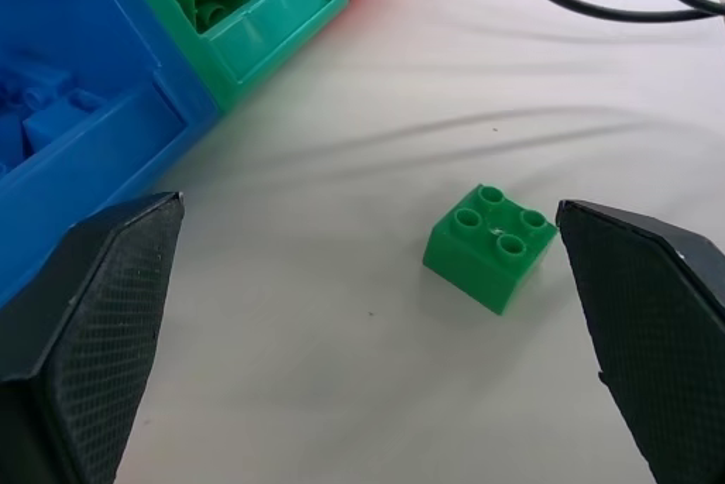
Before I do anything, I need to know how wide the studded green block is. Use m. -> 0.032 m
